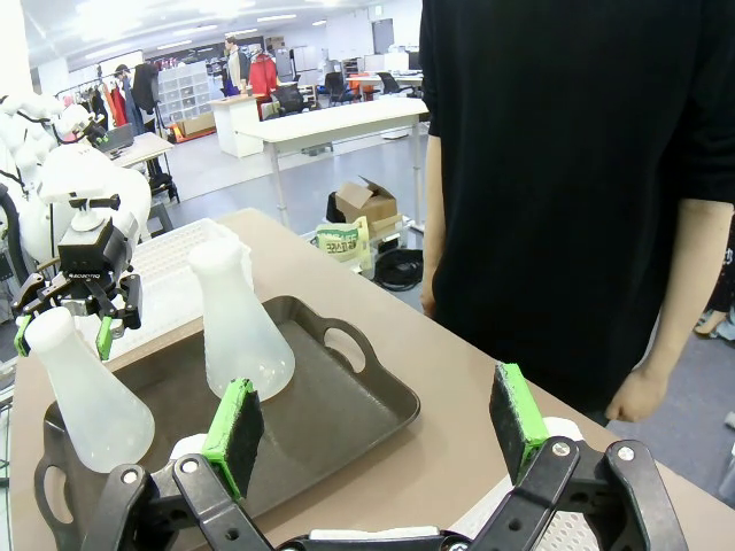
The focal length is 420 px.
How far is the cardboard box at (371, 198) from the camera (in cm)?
241.5
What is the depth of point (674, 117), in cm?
28.0
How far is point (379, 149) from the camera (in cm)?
480.2
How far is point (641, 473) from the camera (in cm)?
7.3
